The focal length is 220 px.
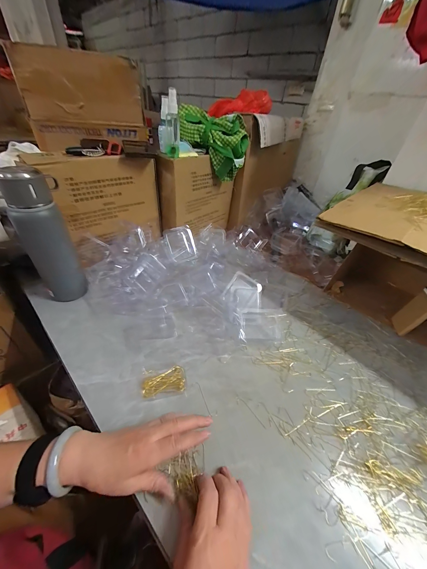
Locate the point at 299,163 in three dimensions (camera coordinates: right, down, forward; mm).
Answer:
(379, -530, 945)

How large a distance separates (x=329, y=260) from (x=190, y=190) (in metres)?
0.542

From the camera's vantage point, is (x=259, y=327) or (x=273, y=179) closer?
(x=259, y=327)

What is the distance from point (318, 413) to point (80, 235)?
2.140 feet

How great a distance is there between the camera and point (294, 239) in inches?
32.43

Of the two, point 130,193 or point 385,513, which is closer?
point 385,513

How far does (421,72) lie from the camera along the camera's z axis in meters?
0.614

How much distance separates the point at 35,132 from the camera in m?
0.640

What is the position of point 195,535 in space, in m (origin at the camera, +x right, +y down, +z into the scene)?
(-0.018, 0.252, 0.216)

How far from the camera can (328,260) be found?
773mm

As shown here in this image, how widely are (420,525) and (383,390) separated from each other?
180 mm

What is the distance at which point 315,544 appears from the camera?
0.829ft

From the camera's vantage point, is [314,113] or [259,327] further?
[314,113]

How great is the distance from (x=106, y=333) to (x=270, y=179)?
78.8cm

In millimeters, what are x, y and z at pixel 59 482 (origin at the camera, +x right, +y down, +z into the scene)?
(-177, 227, 247)

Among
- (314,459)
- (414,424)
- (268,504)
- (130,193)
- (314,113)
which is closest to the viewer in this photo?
(268,504)

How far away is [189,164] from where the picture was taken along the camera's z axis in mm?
603

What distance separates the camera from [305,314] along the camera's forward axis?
546 millimetres

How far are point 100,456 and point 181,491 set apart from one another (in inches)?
4.42

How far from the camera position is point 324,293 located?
0.613 metres

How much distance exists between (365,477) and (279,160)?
921 mm

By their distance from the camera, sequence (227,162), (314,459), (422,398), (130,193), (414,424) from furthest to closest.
(227,162) > (130,193) > (422,398) > (414,424) > (314,459)

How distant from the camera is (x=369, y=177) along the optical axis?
701 mm
